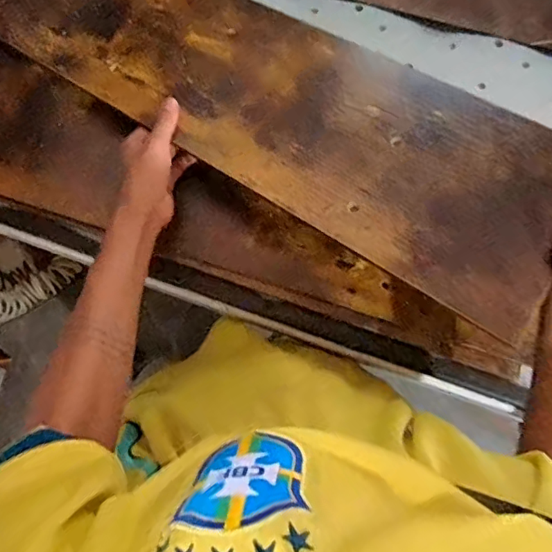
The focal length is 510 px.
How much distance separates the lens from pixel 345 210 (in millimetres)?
514

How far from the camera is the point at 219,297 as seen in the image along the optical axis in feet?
2.083

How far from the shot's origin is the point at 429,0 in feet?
5.543

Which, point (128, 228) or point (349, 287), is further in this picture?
point (349, 287)

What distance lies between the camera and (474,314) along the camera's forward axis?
1.610 feet

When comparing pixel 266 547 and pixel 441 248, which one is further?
pixel 441 248

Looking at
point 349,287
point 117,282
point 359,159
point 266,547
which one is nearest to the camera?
point 266,547

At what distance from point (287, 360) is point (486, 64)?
0.502 m

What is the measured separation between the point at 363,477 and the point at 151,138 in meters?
0.402

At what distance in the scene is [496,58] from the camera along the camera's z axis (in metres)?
0.703

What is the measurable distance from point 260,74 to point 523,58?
0.393m

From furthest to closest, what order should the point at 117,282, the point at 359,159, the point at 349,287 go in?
the point at 349,287 → the point at 359,159 → the point at 117,282

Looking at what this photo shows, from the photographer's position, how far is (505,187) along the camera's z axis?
0.511 meters

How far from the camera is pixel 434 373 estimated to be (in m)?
0.639

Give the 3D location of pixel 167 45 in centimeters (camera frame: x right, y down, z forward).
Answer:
(-13.2, -28.1, 56.4)

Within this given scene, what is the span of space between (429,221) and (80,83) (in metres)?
0.422

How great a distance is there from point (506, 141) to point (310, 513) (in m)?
0.430

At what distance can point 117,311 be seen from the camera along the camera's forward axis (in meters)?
0.460

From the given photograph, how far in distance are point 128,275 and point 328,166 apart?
23.2cm

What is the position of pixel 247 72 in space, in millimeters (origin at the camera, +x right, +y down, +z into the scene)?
(-33, -236, 552)

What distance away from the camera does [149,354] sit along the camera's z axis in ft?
4.563

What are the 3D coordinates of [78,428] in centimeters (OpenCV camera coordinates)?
(-15.4, 11.4, 40.1)

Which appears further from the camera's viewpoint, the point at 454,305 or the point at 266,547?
the point at 454,305
